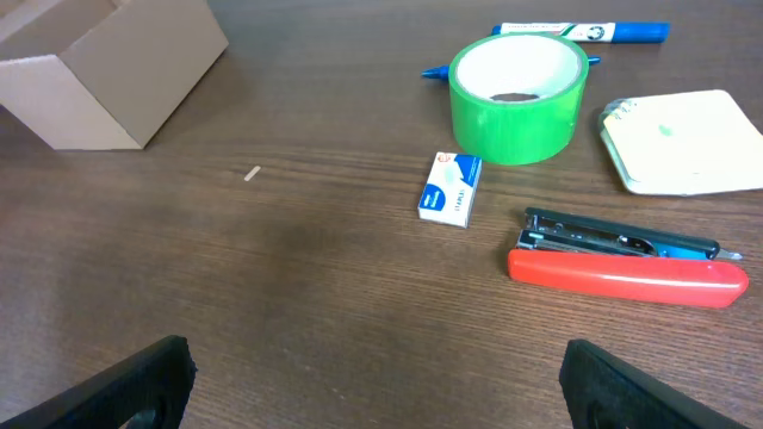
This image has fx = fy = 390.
Input: Sideways bump of the green tape roll with the gripper: trailing edge is right or left, camera view?
A. right
B. left
Output: B.
Input: If the camera panned left, would the green tape roll's distance from the centre of the view grow?
A. no
B. yes
Output: B.
